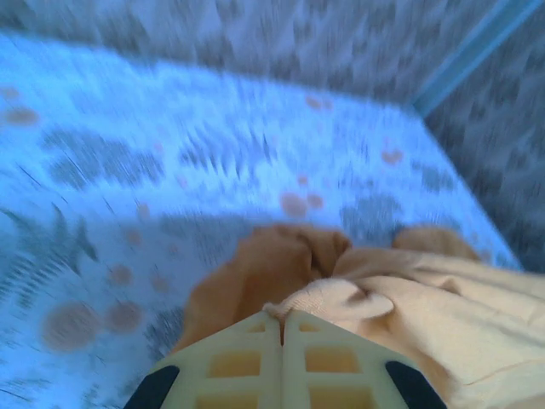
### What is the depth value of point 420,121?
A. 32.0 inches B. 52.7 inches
A.

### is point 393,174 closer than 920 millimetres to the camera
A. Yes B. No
A.

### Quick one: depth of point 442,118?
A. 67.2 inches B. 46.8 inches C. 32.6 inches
C.

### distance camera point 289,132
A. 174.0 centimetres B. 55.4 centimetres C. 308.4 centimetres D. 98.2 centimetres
B.

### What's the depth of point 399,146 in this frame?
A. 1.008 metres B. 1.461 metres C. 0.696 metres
C.

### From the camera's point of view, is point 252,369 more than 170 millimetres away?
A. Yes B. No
B.

